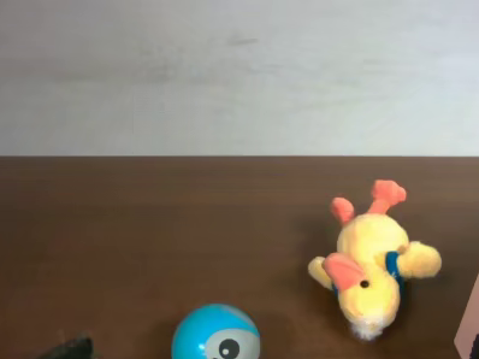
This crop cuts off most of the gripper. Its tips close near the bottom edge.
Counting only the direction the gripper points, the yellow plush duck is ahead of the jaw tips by 8in.
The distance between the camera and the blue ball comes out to 9in.
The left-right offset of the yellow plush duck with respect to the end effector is 3in to the right.
